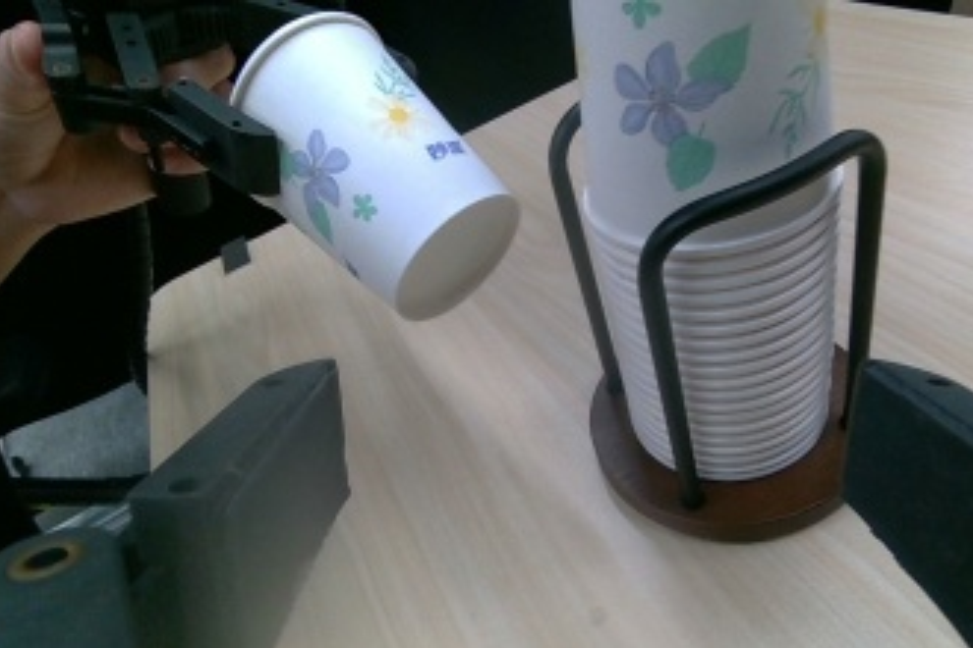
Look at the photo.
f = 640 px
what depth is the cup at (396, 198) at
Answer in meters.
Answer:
roughly 0.183 m
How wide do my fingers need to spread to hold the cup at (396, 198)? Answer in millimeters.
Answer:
roughly 57 mm
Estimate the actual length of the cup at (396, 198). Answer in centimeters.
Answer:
roughly 9.8 cm
